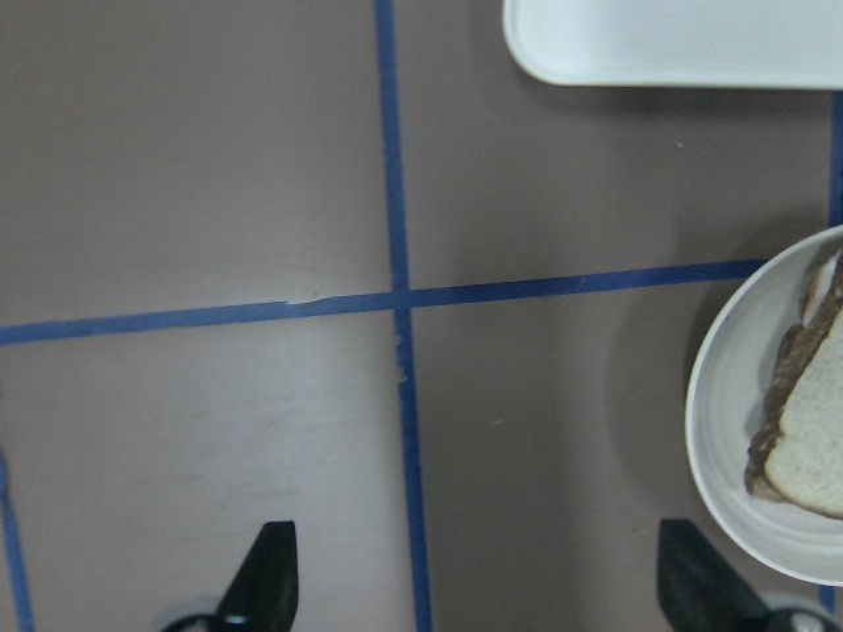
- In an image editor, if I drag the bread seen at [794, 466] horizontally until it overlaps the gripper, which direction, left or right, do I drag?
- left
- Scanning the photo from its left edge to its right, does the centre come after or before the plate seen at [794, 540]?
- before
